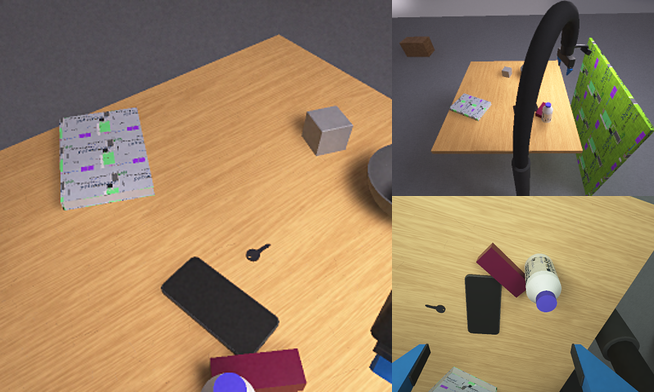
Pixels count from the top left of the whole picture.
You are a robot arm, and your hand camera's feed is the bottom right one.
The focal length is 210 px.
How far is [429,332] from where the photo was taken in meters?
0.492

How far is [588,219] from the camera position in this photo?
1.202 feet

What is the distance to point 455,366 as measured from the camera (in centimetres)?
55.8

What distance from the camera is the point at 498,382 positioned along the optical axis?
1.962 ft

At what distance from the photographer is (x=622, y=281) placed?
433 mm

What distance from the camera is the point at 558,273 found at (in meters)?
0.419

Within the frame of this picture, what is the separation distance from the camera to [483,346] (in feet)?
1.708

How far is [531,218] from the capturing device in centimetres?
36.2

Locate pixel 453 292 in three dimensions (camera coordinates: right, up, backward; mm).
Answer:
(-147, 3, -436)

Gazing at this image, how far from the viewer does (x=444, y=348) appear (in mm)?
520
